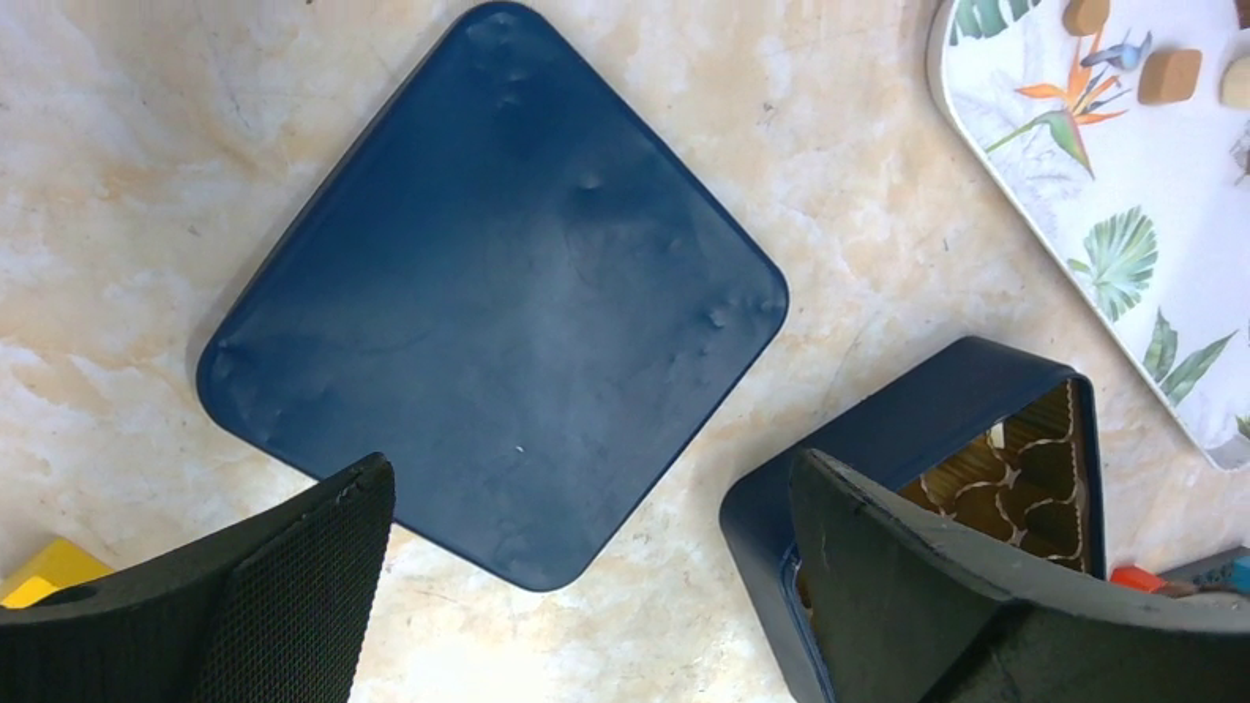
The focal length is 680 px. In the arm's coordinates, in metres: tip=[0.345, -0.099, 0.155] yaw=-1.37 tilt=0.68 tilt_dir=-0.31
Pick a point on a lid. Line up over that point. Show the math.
Lid: pixel (508, 312)
Spot straight below the gripper: (470, 340)
Offset right in the picture ≈ 0.015 m
Offset up in the picture ≈ 0.010 m
Picture right, in the arm's axes = (cos(yaw), sin(yaw)) = (cos(-1.37), sin(-1.37)) = (0.199, -0.980)
Picture up, in the arm's axes = (-sin(yaw), cos(yaw)) = (0.980, 0.199)
Move = offset right × picture right + offset up × picture up = 0.015 × (0.199, -0.980) + 0.010 × (0.980, 0.199) = (0.013, -0.013) m
Goal = tip + move = (0.345, -0.099) + (0.013, -0.013) = (0.358, -0.112) m
Length of the move = √(0.013² + (-0.013)²) = 0.018 m
Already lined up (within 0.02 m)? 0.018 < 0.02, so yes
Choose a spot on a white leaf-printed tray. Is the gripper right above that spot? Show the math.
White leaf-printed tray: pixel (1118, 172)
Spot straight below the gripper: (470, 340)
Offset right in the picture ≈ 0.350 m
Offset up in the picture ≈ 0.064 m
Picture right, in the arm's axes = (cos(yaw), sin(yaw)) = (cos(-1.37), sin(-1.37)) = (0.199, -0.980)
Picture up, in the arm's axes = (-sin(yaw), cos(yaw)) = (0.980, 0.199)
Move = offset right × picture right + offset up × picture up = 0.350 × (0.199, -0.980) + 0.064 × (0.980, 0.199) = (0.132, -0.330) m
Goal = tip + move = (0.345, -0.099) + (0.132, -0.330) = (0.477, -0.429) m
Length of the move = √(0.132² + (-0.330)²) = 0.355 m
Lined up (within 0.02 m)? 0.355 ≥ 0.02, so no
